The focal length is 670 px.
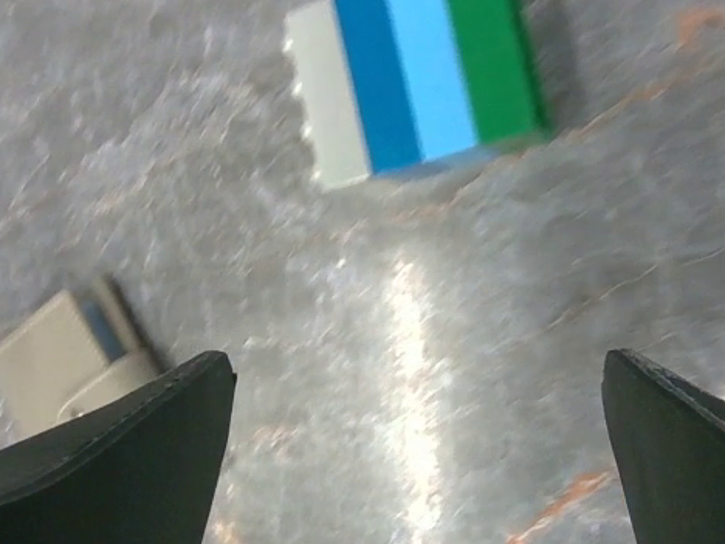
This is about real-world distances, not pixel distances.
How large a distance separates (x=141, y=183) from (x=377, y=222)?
116 millimetres

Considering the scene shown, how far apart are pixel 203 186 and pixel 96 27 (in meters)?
0.09

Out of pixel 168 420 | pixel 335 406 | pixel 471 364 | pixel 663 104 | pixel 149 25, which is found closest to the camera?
pixel 168 420

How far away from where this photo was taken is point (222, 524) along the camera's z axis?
0.991 feet

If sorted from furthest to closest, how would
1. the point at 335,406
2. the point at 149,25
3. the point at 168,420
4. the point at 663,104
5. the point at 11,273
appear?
the point at 11,273 → the point at 149,25 → the point at 335,406 → the point at 663,104 → the point at 168,420

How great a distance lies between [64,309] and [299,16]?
0.17 meters

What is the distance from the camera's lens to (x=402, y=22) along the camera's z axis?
220 mm

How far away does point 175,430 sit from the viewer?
118 mm

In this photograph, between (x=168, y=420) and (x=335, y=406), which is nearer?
(x=168, y=420)

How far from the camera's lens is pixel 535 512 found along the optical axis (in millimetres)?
242

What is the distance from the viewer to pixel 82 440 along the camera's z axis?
0.10m

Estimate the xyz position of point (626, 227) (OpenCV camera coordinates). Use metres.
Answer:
(0.091, -0.015, 0.223)

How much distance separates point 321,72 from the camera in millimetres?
234

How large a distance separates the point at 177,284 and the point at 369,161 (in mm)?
122

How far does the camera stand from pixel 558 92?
23.0 cm

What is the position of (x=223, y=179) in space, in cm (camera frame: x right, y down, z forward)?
(-5.8, -3.9, 29.1)

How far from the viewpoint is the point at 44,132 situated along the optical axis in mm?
332

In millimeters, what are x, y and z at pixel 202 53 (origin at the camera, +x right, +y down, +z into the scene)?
(-67, -92, 292)

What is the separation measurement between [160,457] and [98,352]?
8.05 inches

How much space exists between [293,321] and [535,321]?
0.10m

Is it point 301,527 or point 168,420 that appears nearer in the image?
point 168,420

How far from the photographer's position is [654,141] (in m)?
0.22

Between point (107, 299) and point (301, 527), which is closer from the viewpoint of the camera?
point (301, 527)
